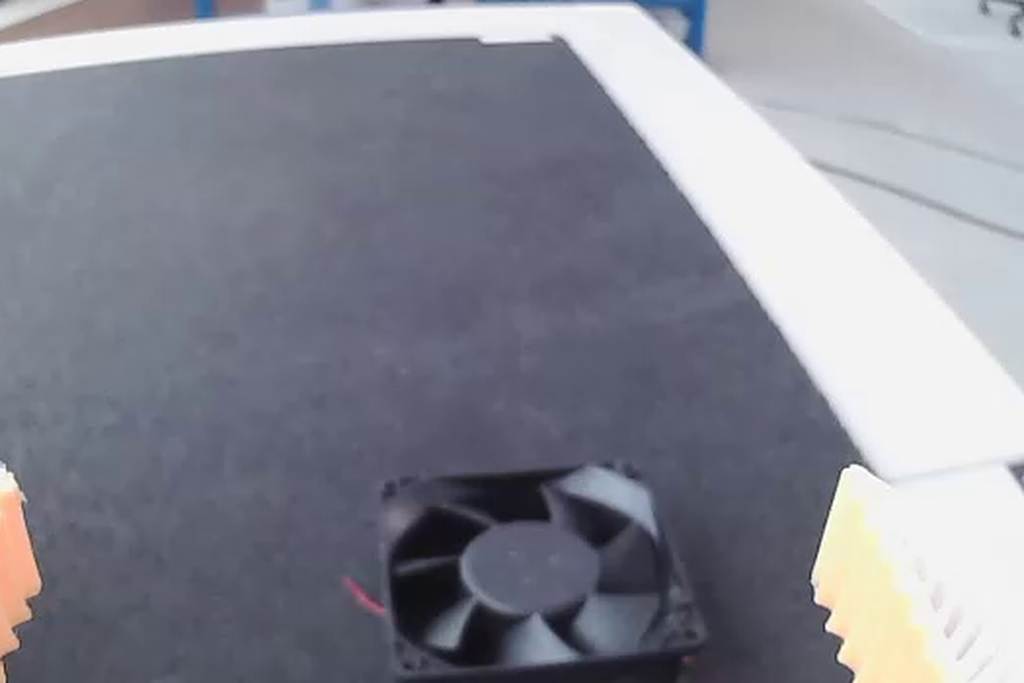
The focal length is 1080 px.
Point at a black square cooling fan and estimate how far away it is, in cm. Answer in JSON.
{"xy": [541, 590], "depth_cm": 31.9}
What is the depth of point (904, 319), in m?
0.526
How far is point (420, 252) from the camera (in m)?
0.582
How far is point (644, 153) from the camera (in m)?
0.708
